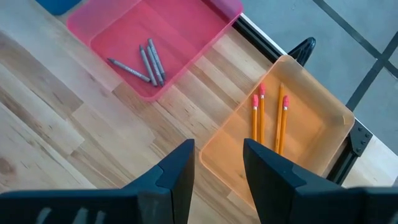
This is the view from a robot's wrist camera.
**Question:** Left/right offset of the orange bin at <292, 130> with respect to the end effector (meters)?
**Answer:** Around 0.176m to the right.

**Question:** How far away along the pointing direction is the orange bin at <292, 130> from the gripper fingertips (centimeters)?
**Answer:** Something like 28.4cm.

